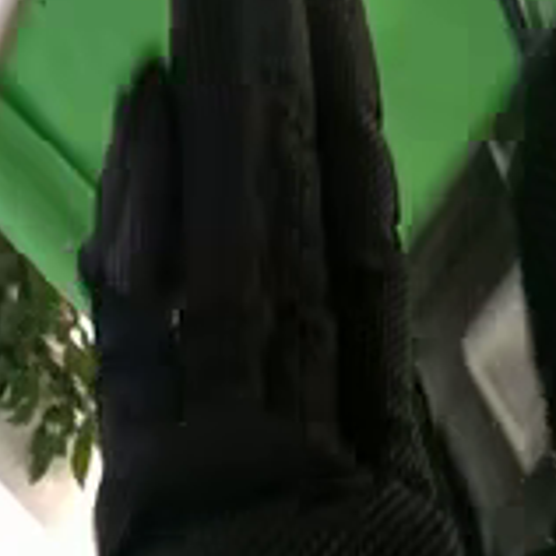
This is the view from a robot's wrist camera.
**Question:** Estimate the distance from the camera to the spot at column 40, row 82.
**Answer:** around 1.19 m

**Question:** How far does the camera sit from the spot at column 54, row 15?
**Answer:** around 1.14 m

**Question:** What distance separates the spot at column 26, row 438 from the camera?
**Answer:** around 2.72 m

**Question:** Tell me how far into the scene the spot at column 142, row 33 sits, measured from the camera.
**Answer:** around 1.19 m

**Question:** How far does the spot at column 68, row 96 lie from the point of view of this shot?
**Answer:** around 1.21 m

